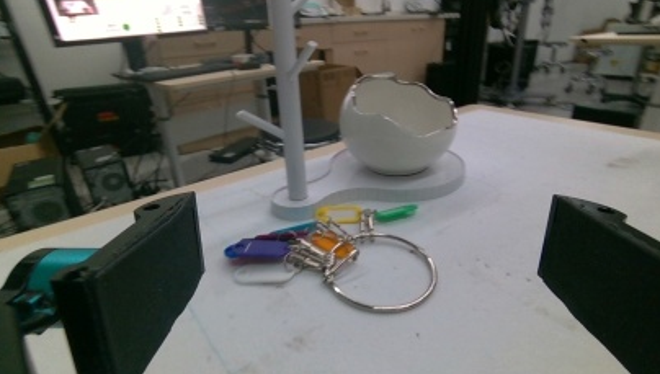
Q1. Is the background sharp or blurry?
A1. Somewhat blurry

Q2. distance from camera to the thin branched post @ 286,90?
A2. Looks like 32.2 centimetres.

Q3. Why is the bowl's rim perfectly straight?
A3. It isn't; the rim is wavy.

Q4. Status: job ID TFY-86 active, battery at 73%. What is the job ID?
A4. TFY-86

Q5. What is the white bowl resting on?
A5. The white bowl is on the flat base of the branched stand.

